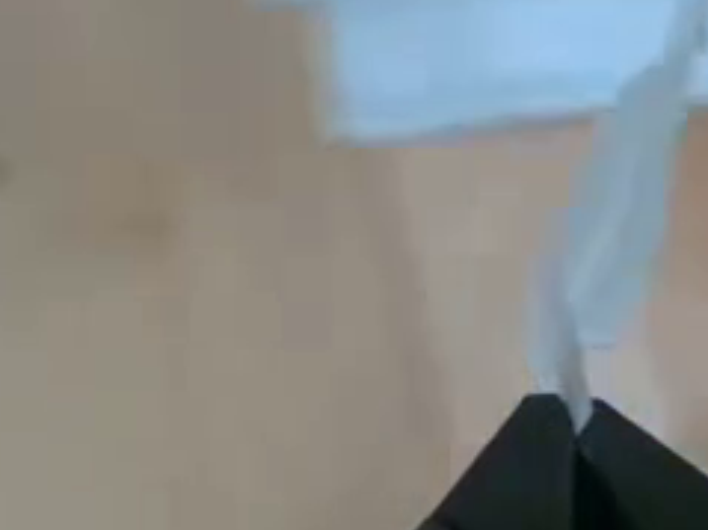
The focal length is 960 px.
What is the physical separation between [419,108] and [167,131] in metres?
0.052

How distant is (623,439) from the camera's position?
0.091m

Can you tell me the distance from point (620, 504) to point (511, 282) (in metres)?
0.115

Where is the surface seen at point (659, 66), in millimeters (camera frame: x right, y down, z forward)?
(65, -42, 200)

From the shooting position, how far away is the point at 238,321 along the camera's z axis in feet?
0.624

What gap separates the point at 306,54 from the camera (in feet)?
0.680

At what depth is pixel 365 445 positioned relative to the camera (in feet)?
0.596

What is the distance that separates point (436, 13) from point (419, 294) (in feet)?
0.209

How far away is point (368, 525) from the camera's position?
0.177 metres

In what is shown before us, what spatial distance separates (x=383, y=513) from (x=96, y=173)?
0.088m

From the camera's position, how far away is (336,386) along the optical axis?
185 millimetres

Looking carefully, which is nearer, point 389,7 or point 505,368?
point 505,368

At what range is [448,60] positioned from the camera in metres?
0.206

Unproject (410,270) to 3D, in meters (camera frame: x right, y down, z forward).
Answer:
(0.012, 0.001, 0.192)

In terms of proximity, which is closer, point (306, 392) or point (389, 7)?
point (306, 392)

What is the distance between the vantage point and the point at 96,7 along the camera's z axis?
0.698 ft

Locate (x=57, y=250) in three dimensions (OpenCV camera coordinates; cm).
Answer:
(-5.6, -0.3, 19.6)

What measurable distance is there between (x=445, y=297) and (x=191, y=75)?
2.79 inches

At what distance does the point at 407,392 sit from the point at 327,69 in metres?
0.071

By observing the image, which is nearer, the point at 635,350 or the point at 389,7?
the point at 635,350

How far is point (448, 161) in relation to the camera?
0.199 meters
